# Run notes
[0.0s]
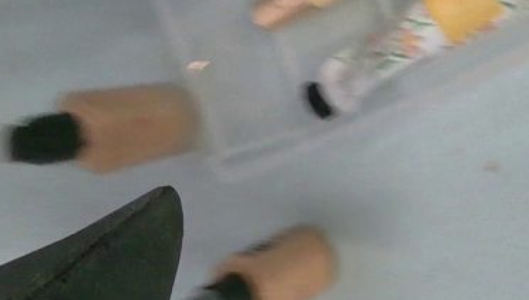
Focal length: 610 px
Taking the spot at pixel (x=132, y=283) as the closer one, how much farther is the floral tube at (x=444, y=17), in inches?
Just about 3.9 inches.

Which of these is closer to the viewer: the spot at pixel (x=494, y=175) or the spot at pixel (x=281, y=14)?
The spot at pixel (x=494, y=175) is in front.

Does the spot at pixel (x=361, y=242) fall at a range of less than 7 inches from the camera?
no

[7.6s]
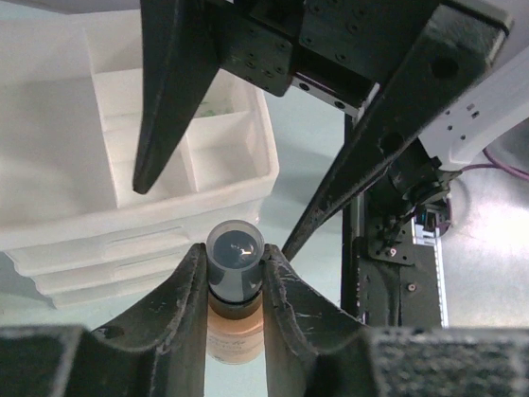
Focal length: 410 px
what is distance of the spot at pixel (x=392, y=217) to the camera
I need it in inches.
Depth: 23.6 inches.

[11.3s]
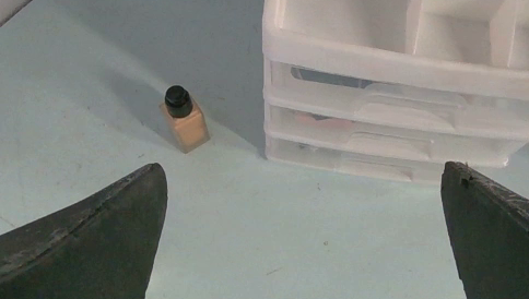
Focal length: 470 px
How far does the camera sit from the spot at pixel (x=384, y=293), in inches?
Roughly 17.9 inches from the viewpoint.

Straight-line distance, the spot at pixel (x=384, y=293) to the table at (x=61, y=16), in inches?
19.0 inches or so.

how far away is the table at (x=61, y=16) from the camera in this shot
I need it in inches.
Roughly 22.8 inches.

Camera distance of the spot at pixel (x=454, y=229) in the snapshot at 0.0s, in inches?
Maybe 10.2 inches.

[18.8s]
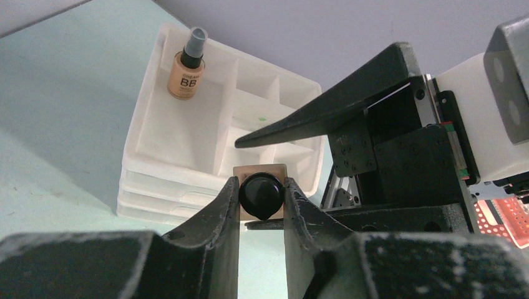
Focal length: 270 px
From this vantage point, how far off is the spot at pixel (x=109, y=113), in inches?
I'd estimate 19.9 inches.

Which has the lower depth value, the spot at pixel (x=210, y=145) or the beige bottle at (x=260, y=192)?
The beige bottle at (x=260, y=192), by the look of it.

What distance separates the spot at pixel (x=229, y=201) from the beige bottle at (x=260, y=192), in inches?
approx 1.0 inches

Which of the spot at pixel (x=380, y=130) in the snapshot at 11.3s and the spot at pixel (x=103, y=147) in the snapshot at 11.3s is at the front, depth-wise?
I'd say the spot at pixel (x=380, y=130) in the snapshot at 11.3s.

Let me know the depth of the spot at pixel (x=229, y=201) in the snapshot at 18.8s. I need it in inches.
I'd estimate 4.1 inches.

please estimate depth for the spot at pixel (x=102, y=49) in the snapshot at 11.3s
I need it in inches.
I'd estimate 22.1 inches.

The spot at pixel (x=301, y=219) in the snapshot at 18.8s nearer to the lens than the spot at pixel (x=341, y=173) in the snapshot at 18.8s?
yes

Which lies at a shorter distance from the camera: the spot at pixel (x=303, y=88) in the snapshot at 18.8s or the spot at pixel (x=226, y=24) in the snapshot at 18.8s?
The spot at pixel (x=303, y=88) in the snapshot at 18.8s, it seems.

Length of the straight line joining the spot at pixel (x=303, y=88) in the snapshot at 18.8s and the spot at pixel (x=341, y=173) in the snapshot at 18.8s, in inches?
Roughly 8.8 inches in a straight line.

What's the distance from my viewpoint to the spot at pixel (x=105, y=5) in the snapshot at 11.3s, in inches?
23.0 inches, roughly.

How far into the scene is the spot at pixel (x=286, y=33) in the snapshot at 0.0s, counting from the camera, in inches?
The spot at pixel (x=286, y=33) in the snapshot at 0.0s sits about 11.8 inches away.

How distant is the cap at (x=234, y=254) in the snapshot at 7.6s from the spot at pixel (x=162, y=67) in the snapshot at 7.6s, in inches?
Roughly 3.3 inches.

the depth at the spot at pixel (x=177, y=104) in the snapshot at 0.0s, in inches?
13.3 inches from the camera.

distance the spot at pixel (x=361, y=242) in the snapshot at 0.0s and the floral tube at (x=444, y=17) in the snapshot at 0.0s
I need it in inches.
Roughly 4.7 inches in a straight line.

